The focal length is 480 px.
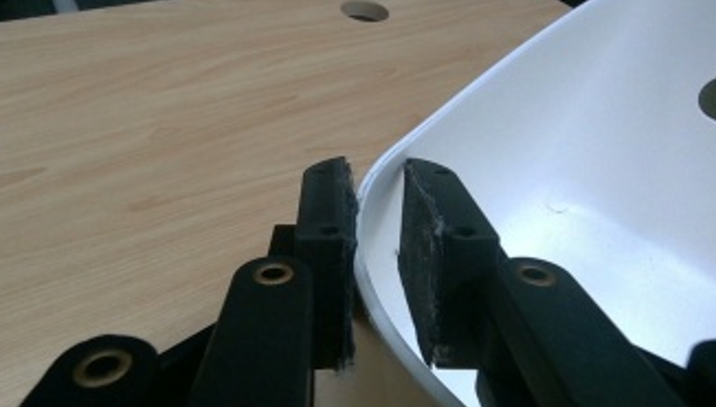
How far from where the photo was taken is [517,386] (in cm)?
6.7

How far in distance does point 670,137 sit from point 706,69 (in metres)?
0.036

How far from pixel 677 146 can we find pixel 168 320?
273 mm

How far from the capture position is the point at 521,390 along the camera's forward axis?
0.216ft

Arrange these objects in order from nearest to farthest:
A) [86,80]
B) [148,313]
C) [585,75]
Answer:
[148,313] → [585,75] → [86,80]

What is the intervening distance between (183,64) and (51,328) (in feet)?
0.758

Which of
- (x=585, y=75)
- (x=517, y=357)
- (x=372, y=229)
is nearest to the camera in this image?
(x=517, y=357)

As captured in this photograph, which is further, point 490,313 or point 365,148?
point 365,148

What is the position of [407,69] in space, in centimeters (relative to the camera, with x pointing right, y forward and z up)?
(4.2, 41.3, 11.6)

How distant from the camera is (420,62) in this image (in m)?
0.424

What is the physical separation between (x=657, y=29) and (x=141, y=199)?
286mm

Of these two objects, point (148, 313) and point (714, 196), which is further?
point (714, 196)

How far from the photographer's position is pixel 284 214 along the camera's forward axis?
27.8 cm

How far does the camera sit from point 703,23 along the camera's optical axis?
22.6 cm

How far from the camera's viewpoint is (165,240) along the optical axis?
252mm

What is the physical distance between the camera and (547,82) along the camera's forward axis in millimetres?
222

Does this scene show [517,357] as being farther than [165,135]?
No

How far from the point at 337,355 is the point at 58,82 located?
348 mm

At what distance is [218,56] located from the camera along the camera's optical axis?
1.263 ft

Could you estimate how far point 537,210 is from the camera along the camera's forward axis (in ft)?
0.917

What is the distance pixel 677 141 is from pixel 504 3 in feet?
1.143

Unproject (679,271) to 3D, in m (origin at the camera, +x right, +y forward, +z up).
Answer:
(0.174, 0.268, -0.037)

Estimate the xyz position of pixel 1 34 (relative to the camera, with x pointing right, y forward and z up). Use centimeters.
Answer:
(-29.0, 36.3, 13.7)
